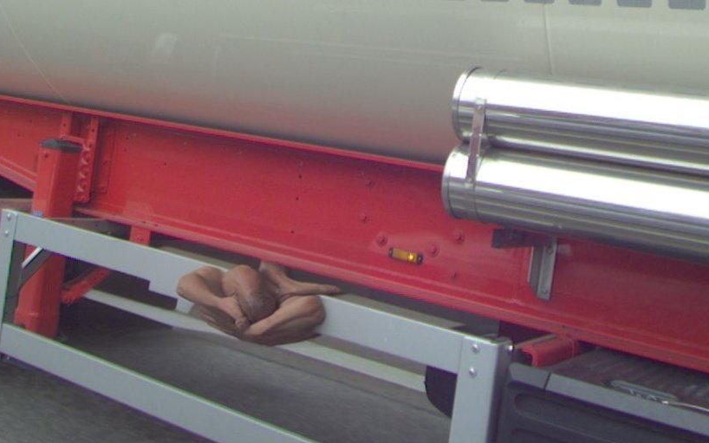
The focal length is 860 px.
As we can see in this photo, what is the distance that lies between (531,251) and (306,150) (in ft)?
2.93

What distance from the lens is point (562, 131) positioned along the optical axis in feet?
8.13

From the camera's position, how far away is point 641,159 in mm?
2426

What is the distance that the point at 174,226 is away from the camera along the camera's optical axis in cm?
321

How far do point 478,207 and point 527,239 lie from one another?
0.19m

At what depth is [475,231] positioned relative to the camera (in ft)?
9.07

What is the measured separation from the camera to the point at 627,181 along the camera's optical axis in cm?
250

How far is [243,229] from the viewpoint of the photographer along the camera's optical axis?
3.31 meters

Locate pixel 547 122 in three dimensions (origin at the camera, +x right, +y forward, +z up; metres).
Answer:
(0.57, 2.46, 0.28)

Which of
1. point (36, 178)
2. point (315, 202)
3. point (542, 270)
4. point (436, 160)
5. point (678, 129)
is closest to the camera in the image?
point (678, 129)

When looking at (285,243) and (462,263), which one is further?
(285,243)

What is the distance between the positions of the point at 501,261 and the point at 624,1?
0.94 metres

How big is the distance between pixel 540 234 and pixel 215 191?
49.9 inches

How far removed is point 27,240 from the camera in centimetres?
377

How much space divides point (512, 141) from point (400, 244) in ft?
1.78

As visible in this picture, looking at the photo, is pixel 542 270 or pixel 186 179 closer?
pixel 542 270

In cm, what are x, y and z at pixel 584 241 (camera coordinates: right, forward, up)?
(69, 254, -6)

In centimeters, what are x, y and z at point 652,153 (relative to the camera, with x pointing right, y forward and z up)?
(84, 236, 18)

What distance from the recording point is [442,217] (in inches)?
112

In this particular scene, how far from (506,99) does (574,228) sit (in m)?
0.44

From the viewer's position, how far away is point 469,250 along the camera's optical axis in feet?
9.06

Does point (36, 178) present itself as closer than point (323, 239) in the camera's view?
No

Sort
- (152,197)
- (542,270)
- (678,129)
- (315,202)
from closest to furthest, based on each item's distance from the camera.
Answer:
(678,129) → (542,270) → (315,202) → (152,197)
